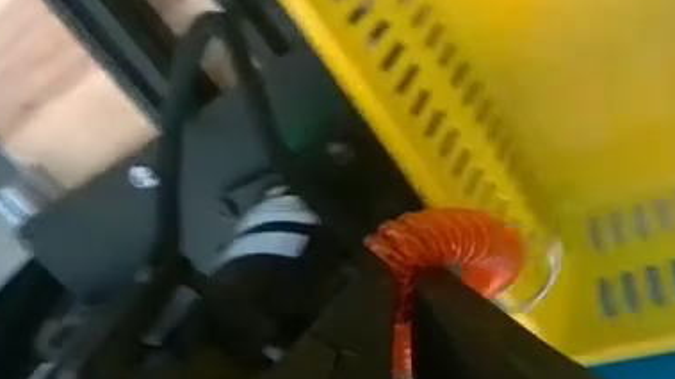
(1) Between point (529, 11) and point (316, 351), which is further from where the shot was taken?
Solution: point (529, 11)
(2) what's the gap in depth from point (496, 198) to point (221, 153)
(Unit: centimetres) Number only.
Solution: 3.9
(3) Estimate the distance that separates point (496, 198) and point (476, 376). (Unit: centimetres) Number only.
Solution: 11.8
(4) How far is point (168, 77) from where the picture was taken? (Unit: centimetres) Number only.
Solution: 20.6
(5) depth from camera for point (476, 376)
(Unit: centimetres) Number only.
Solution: 6.4
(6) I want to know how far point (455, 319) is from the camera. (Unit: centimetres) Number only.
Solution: 7.8
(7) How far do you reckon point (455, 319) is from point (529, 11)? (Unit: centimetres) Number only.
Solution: 12.2
